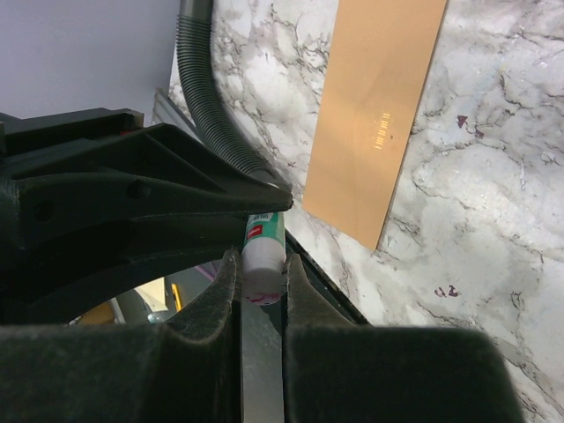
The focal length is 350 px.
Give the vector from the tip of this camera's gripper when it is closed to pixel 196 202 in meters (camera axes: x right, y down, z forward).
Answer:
(-0.032, -0.025, 0.001)

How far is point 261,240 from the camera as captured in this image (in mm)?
150

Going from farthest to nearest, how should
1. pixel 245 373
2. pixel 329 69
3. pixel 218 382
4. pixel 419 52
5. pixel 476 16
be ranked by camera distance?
1. pixel 329 69
2. pixel 419 52
3. pixel 476 16
4. pixel 245 373
5. pixel 218 382

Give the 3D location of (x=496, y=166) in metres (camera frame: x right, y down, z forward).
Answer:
(0.151, -0.034, 0.245)

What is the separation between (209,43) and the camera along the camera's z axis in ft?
1.676

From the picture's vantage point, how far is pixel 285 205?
176mm

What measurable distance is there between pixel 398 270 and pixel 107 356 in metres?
0.315

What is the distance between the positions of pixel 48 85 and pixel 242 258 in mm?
629

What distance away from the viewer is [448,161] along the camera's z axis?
270 mm

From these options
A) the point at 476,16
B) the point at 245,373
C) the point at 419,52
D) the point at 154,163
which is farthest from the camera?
the point at 419,52

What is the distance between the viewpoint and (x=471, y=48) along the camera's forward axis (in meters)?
0.246

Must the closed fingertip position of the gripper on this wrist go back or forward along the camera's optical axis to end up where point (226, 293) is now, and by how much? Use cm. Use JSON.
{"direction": "back", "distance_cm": 5.2}

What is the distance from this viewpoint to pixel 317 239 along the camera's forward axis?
0.398 meters

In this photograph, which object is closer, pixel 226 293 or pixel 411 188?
pixel 226 293

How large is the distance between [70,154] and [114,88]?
2.010 ft

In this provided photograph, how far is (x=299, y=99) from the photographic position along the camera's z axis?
0.387 m

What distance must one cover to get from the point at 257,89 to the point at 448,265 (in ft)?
1.014

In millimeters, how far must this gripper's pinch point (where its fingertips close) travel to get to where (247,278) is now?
40

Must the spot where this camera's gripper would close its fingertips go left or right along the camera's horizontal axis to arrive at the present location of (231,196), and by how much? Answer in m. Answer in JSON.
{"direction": "left", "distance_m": 0.019}

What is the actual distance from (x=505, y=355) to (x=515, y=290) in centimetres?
5.3

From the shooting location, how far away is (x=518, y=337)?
0.817 ft

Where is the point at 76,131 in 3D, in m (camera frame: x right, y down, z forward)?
(-0.087, -0.034, 0.143)

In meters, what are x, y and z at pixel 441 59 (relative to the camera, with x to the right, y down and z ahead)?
(0.120, -0.119, 0.263)

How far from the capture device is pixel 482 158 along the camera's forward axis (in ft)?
0.823

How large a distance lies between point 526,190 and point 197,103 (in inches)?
16.16

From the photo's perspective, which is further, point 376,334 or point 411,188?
point 411,188

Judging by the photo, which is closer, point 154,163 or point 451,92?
point 154,163
